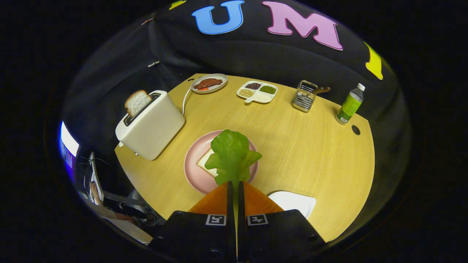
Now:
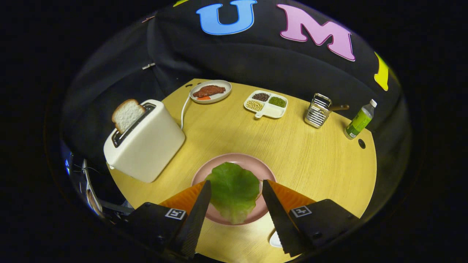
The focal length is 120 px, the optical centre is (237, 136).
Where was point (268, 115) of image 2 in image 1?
[257, 101]
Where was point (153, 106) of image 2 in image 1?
[159, 94]
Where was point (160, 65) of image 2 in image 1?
[164, 62]
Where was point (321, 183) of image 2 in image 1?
[307, 162]
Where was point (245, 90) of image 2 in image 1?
[239, 81]
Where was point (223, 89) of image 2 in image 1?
[220, 81]
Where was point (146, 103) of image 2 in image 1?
[153, 93]
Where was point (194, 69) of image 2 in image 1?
[195, 65]
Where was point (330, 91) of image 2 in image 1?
[321, 79]
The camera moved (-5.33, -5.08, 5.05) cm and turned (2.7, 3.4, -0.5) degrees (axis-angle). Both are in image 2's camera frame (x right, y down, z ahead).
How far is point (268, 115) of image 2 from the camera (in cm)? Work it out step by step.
Same point in image 1: (257, 101)
Lens distortion: too large to triangulate
Depth ≈ 39.2 cm
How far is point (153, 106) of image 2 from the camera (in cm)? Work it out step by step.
Same point in image 1: (159, 94)
Lens distortion: too large to triangulate
Depth ≈ 22.9 cm
